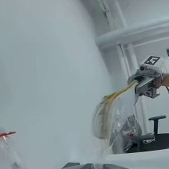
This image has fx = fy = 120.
In this picture, how far from the camera is point 41,45 in cm?

68.7

In this picture, how far from the camera is point 22,142 in cm?

40.6

In this picture, how far from the camera is point 87,19 in cm?

191.0

In this picture, how far from the camera is point 95,13 in cm?

231.9

In this picture, how far from the camera is point 14,29 in cm?

53.0

In this picture, how far from the camera is point 137,91 in cm?

37.5

Please tell me the depth of point 28,26 as seen from the camera. Measure in cm.

62.3

